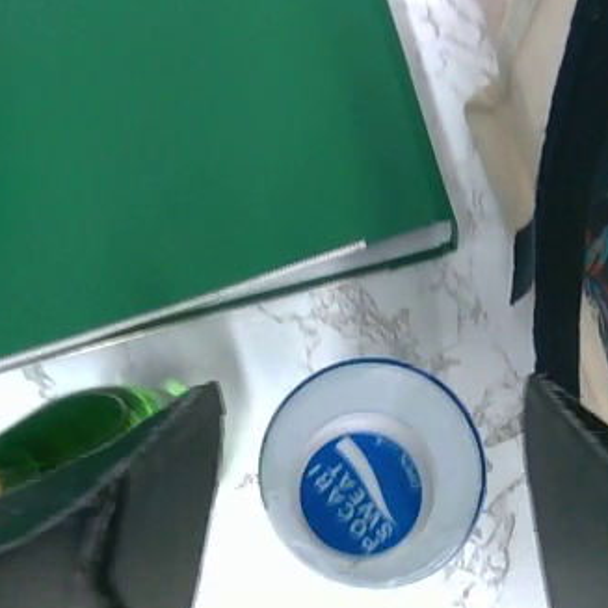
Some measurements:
Operator: If the gripper visits the green book located at x=164, y=66 and then comes home, is the outward part of the trip rightward as seen from the wrist camera?
Robot: no
Operator: If the camera wanted to lean toward the green book located at x=164, y=66, which way would it lean, left or right?
Robot: left
